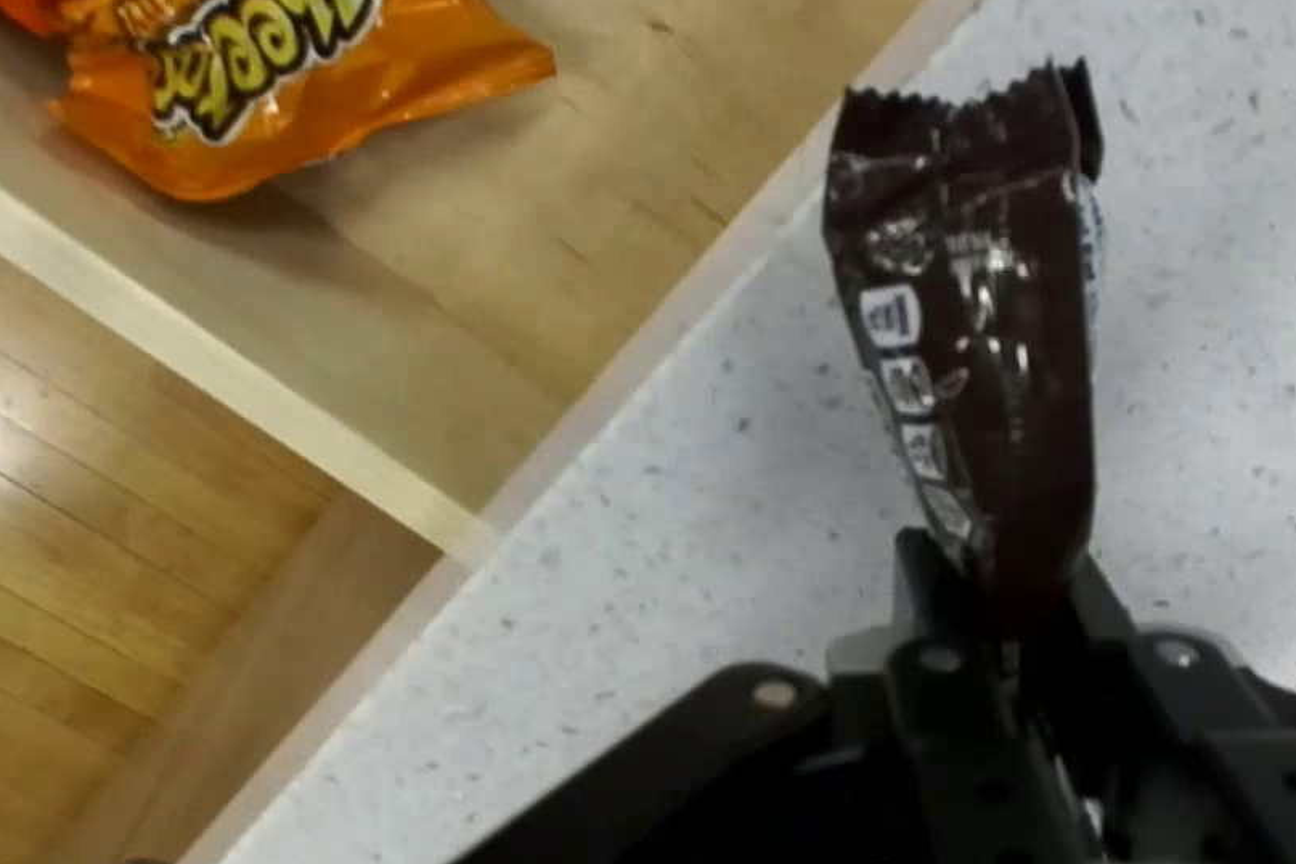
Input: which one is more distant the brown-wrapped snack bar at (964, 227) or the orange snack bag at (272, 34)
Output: orange snack bag
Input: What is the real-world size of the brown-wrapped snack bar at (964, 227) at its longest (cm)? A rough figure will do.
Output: 5
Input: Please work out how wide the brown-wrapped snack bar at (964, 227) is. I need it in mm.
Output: 24
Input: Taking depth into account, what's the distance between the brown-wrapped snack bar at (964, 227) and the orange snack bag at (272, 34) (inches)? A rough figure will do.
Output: 8
